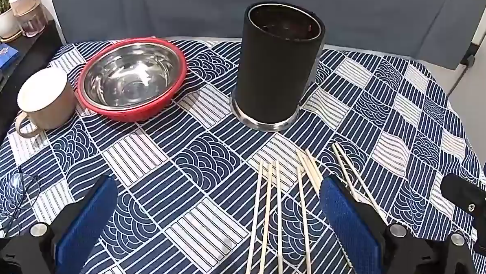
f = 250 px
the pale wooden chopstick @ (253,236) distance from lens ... 10.8 inches
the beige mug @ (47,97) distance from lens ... 12.8 inches
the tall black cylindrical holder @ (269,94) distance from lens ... 13.3 inches
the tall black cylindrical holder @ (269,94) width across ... 3.8 inches
